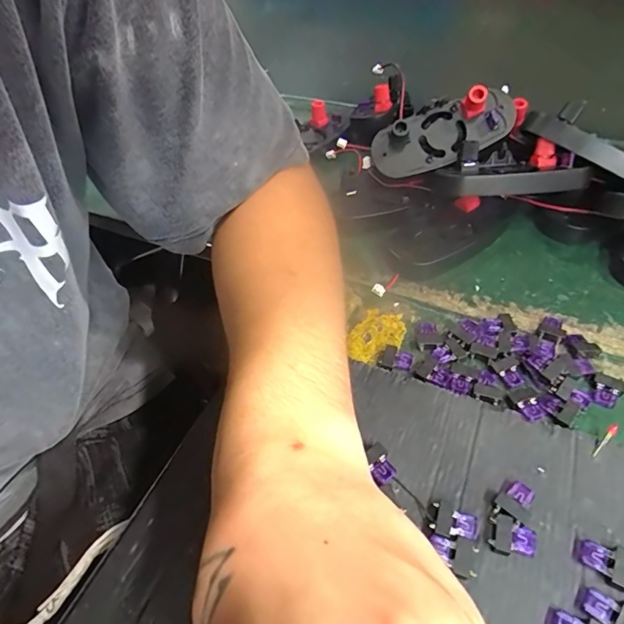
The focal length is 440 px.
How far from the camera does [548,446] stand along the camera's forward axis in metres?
0.236

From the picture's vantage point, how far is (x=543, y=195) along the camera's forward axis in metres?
0.338

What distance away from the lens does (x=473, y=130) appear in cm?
35.6

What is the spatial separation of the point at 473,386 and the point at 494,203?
17.6 centimetres

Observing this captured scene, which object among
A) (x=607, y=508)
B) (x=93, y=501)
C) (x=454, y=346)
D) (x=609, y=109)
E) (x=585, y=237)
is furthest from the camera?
(x=609, y=109)

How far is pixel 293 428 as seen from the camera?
16.2 cm

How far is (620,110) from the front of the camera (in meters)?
0.696

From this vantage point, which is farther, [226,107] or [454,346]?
[454,346]

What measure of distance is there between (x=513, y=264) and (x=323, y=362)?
219mm

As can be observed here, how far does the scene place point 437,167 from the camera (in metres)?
0.359

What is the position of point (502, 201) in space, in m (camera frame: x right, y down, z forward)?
(0.156, -0.091, 0.363)

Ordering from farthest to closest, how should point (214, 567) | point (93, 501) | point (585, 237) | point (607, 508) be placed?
point (585, 237)
point (93, 501)
point (607, 508)
point (214, 567)

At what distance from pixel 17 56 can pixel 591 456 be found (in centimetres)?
31.3

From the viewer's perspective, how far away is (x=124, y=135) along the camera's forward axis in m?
0.213

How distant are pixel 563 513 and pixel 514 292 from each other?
0.153 m

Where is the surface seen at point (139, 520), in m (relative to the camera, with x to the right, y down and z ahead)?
(-0.088, 0.107, 0.226)

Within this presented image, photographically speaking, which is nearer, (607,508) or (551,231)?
(607,508)

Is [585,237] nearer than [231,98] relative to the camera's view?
No

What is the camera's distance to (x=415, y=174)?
36.6cm

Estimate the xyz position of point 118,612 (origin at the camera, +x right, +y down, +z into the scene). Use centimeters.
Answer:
(-8.7, 13.5, 19.8)

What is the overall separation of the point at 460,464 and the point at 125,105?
24.3 centimetres

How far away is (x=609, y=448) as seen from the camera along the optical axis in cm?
23.1

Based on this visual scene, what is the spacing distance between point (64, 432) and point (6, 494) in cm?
6.5
